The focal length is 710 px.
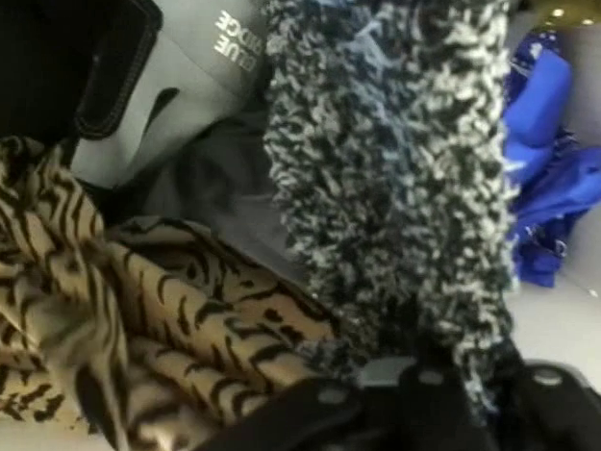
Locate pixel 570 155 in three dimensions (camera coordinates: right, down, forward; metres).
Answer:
(0.144, -0.037, 0.372)

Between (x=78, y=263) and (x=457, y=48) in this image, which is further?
(x=78, y=263)

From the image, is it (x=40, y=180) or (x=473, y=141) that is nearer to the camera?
(x=473, y=141)

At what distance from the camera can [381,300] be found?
0.515ft

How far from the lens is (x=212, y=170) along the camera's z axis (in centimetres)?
28.7

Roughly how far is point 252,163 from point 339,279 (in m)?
0.122

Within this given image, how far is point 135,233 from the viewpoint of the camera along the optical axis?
11.32 inches

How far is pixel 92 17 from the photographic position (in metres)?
0.301

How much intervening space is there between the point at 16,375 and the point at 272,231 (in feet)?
0.463

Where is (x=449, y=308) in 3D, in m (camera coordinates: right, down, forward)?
(0.028, 0.016, 0.133)

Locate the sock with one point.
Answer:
(389, 143)

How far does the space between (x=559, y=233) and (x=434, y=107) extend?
0.304 meters

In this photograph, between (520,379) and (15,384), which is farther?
(15,384)

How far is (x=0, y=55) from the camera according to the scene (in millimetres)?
290

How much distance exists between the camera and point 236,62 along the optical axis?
29.9cm

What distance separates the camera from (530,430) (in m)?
0.117

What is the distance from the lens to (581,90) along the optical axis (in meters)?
0.374

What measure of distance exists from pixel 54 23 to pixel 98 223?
3.51 inches
